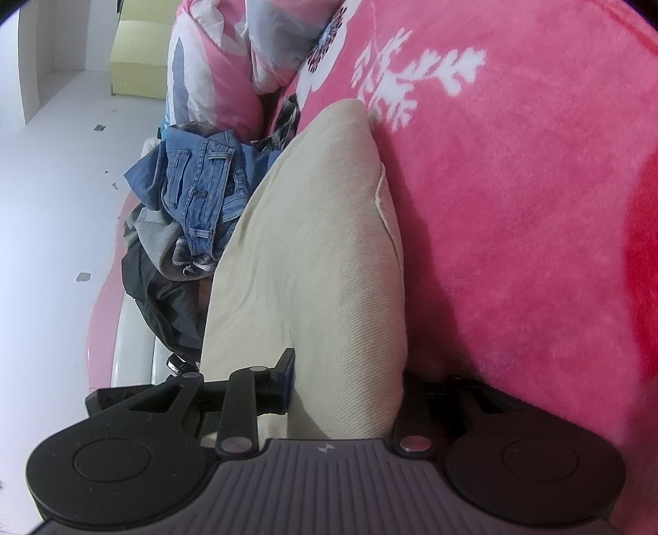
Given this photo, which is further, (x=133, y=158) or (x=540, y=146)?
(x=133, y=158)

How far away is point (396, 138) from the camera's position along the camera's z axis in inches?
5.63

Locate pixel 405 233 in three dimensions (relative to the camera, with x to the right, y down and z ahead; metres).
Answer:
(0.034, -0.021, 0.128)

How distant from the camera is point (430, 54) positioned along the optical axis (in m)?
0.122

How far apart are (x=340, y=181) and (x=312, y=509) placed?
10.4 cm

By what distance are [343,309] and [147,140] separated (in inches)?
72.60

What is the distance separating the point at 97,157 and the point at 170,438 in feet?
7.504

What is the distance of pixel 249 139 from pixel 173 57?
0.896ft

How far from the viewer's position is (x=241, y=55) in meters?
0.451

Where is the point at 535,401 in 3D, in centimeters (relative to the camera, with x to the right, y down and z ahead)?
(5.6, 3.2, 6.3)

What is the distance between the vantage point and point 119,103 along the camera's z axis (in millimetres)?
1750

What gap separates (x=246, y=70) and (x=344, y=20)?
0.887 feet

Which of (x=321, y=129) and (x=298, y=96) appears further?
(x=298, y=96)

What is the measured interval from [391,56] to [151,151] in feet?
2.162

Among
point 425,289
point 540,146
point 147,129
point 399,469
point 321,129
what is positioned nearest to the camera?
point 399,469

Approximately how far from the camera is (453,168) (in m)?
0.104

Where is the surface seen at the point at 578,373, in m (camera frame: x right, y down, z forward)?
(0.061, 0.022, 0.053)

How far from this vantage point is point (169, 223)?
0.630m

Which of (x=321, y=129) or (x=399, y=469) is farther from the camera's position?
(x=321, y=129)

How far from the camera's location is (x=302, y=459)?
51 mm

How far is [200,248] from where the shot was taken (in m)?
0.562

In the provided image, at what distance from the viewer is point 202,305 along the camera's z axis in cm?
65.0

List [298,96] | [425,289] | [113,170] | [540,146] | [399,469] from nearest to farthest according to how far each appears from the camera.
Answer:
[399,469] < [540,146] < [425,289] < [298,96] < [113,170]
